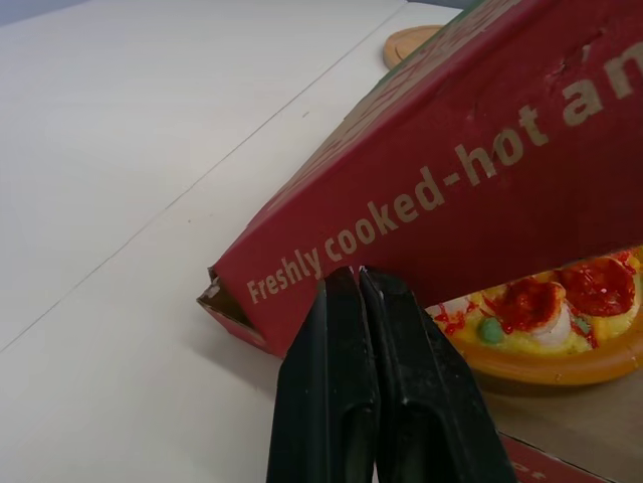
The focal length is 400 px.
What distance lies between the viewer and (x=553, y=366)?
0.577 feet

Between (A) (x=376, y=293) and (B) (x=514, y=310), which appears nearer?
(A) (x=376, y=293)

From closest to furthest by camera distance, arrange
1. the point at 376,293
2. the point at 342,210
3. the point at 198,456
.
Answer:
the point at 376,293
the point at 342,210
the point at 198,456

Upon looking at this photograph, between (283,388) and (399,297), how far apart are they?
29 millimetres

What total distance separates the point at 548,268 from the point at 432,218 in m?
0.026

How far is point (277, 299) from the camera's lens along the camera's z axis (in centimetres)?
14.0

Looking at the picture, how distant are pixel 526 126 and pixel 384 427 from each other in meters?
0.059

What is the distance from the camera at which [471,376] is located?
64 millimetres

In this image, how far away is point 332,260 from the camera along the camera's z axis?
11.2 centimetres

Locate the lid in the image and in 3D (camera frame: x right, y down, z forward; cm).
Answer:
(452,171), at (2.7, -1.4, 8.3)

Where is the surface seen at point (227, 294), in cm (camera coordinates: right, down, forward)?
(-4.0, 2.3, 16.7)

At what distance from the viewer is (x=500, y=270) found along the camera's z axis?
0.280ft

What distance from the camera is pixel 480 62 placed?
7.4cm

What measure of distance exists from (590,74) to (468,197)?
0.029 metres

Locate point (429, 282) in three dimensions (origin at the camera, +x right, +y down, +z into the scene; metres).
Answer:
(0.026, 0.010, 0.096)

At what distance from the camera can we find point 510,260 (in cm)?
8.4

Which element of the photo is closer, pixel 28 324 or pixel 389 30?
pixel 28 324

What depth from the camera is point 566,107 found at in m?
0.070
